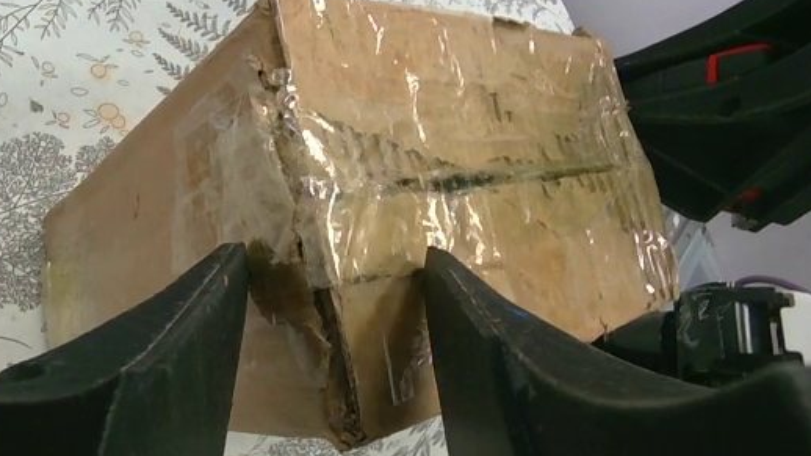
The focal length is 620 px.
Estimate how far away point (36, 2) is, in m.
0.329
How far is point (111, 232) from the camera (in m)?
0.220
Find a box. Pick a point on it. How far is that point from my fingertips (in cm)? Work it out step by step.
Where the fingertips would meet: at (335, 260), depth ~ 14.9 cm
Box: at (351, 133), depth ~ 14.4 cm
Ahead = object depth - fingertip depth = 14.4 - 14.9 = -0.5 cm
Right of the fingertips ~ 0.4 cm
Down from the fingertips ~ -3.0 cm
Distance = sqrt(ahead**2 + right**2 + down**2) = sqrt((-0.5)**2 + 0.4**2 + (-3.0)**2) = 3.1 cm
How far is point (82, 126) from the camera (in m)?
0.327
